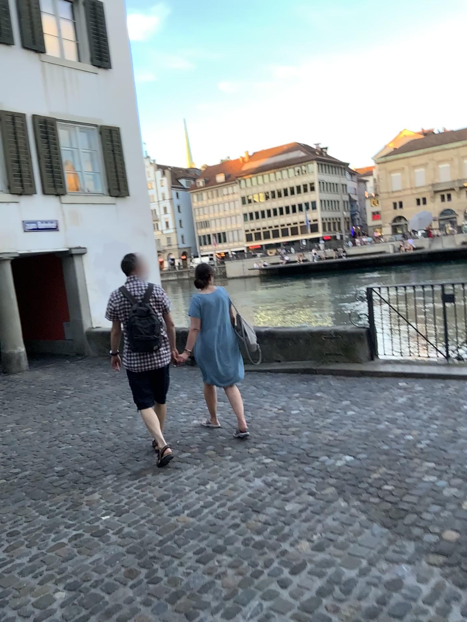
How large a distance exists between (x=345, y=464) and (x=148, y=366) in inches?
66.0

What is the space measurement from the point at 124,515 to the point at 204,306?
6.42 feet

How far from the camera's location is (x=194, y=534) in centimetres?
294

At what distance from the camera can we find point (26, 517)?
3365 millimetres

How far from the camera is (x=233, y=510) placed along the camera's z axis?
10.5ft

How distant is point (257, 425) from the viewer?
4891 mm

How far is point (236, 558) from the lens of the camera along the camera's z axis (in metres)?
2.64

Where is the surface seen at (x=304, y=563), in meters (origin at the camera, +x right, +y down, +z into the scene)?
(0.35, 1.27, 2.54)

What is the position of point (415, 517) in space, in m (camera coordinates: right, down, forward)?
(1.02, 1.18, 2.88)

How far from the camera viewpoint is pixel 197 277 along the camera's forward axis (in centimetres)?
472

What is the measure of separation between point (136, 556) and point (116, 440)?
83.2 inches

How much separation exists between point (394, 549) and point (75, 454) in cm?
288

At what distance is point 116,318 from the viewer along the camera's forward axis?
13.5 feet

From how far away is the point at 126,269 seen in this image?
4.17 m

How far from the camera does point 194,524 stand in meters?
3.06

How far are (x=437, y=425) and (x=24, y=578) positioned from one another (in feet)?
11.0

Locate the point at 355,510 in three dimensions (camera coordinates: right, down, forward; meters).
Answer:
(0.72, 1.20, 3.03)
